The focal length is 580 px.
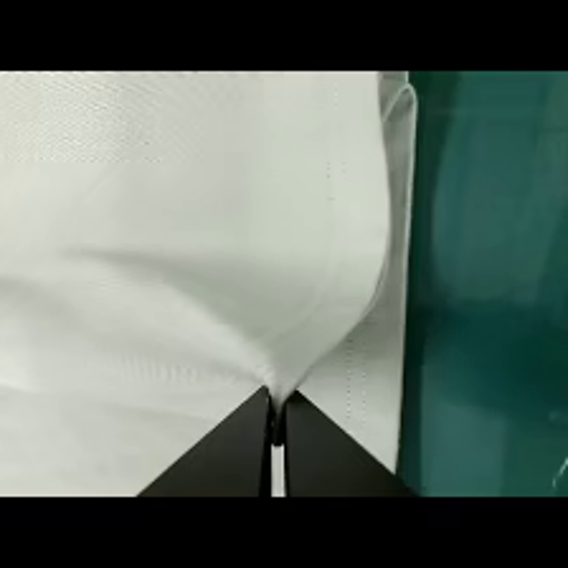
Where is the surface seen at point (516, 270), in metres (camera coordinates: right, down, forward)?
(0.085, -0.014, 0.183)

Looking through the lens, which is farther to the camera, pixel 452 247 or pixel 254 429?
pixel 452 247

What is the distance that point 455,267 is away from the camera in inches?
7.52

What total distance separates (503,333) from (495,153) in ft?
0.188

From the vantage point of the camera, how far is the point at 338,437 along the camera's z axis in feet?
0.419

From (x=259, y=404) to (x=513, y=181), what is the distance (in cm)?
10.4

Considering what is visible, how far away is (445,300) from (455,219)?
0.027m

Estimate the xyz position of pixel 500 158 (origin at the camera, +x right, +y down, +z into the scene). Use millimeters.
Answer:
(77, -48, 177)

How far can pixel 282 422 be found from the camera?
148 mm

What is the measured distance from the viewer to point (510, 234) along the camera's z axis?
0.181m

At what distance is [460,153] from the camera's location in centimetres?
18.1

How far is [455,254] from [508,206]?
0.021 m

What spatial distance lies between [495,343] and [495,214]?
0.139 feet

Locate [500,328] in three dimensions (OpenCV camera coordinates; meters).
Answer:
(0.083, 0.004, 0.190)

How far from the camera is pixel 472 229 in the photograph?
7.30 inches

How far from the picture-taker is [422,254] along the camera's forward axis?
7.64 inches

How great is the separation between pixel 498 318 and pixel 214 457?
117 mm

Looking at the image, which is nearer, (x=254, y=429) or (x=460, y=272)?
(x=254, y=429)

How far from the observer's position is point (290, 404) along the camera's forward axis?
149 millimetres

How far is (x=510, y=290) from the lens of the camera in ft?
0.608
